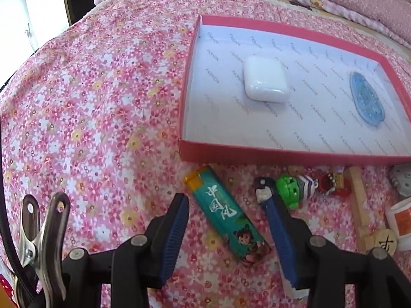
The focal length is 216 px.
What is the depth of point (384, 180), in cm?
18.0
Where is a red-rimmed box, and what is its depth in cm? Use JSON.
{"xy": [305, 155], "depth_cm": 14.7}
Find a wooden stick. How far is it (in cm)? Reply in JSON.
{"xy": [362, 209], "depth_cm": 15.0}
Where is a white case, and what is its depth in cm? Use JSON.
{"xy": [264, 78], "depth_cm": 19.0}
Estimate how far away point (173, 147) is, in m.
0.171
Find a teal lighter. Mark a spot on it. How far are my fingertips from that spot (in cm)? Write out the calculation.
Where the fingertips would meet: at (226, 200), depth ≈ 13.1 cm
Teal lighter: at (229, 216), depth ≈ 13.9 cm
Forward = object depth − fingertip depth = 13.9 − 13.1 = 0.8 cm
Right of the fingertips ≈ 0.2 cm
Down from the fingertips ≈ 1.4 cm
Straight-line distance = √(forward² + right² + down²) = √(0.8² + 0.2² + 1.4²) = 1.6 cm
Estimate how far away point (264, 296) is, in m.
0.122
